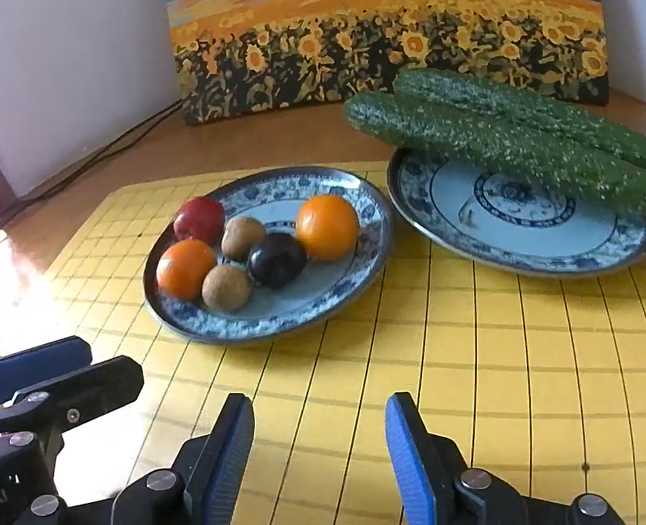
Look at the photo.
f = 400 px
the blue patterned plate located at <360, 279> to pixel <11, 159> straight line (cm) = 55.6
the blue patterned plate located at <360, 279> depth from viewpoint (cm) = 19.4
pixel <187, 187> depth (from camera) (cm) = 32.8
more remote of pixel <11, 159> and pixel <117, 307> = pixel <11, 159>
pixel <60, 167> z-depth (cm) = 49.0
